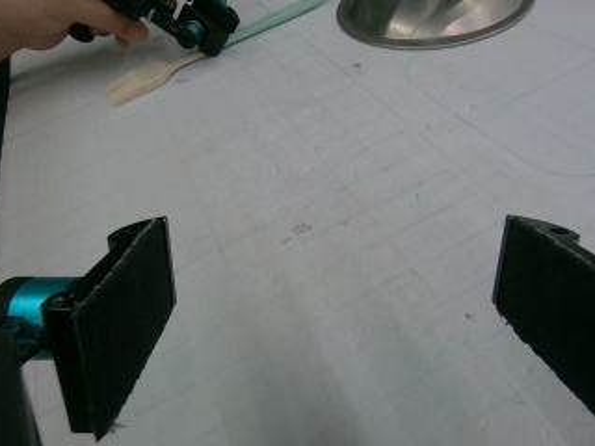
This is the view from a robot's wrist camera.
The point at (41, 108) is at a depth of 33.4 cm.
The point at (564, 301) appears at a camera distance of 7.9 cm.
Between the point at (41, 108) and the point at (73, 370), the distance is 34.7 cm.
The difference in camera distance, the point at (175, 136) minus the point at (45, 417), is 10.9 cm.
For the point at (192, 103) versus the point at (73, 370), closer to the camera is the point at (73, 370).
